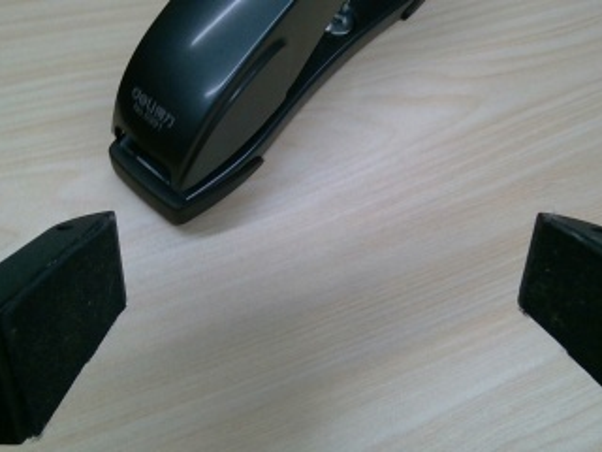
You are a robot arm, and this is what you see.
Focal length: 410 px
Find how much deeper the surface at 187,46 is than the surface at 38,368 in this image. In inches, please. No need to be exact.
3 in

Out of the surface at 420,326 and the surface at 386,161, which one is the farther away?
The surface at 386,161

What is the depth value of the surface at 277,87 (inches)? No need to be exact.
7 in

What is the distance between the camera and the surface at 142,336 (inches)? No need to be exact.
6 in

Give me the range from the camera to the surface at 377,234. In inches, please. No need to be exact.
8 in

